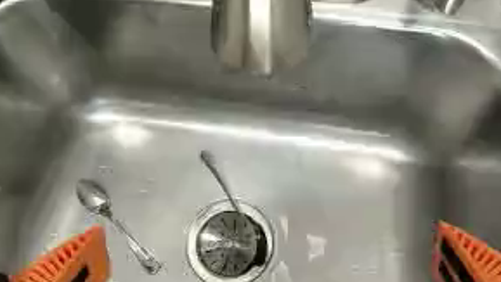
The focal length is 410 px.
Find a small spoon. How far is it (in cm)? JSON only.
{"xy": [91, 192], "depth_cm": 55.2}
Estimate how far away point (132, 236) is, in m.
0.546
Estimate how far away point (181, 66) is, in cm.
51.5
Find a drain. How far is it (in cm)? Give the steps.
Pixel: (229, 244)
Edge pixels: (188, 244), (273, 244)
Span in the image = 273 − 188 = 85 px
Real span ≈ 11.2 cm
Depth = focal length × real span ÷ span in the image = 410 × 11.2 ÷ 85 = 54.0 cm
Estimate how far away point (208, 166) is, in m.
0.579
